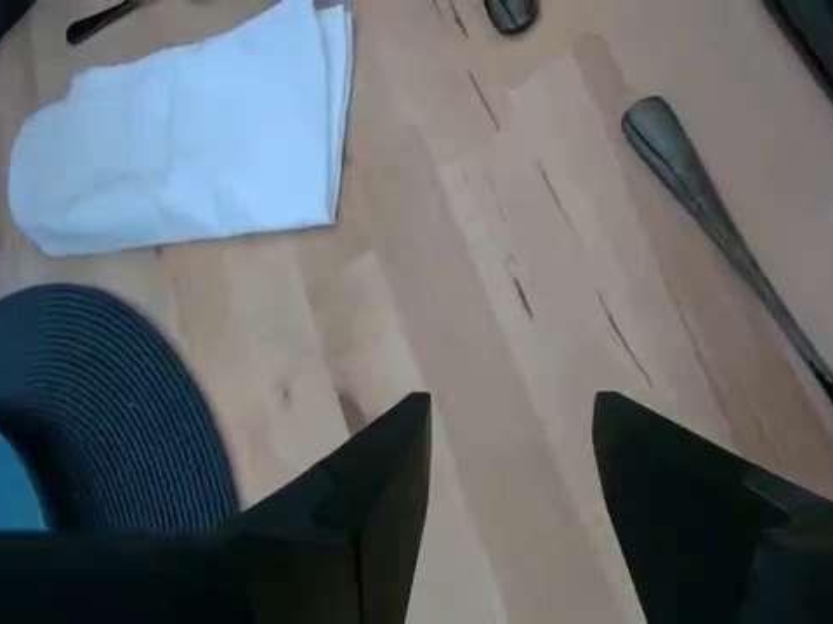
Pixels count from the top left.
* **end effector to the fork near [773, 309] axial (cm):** 8.2
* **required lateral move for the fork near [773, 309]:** right
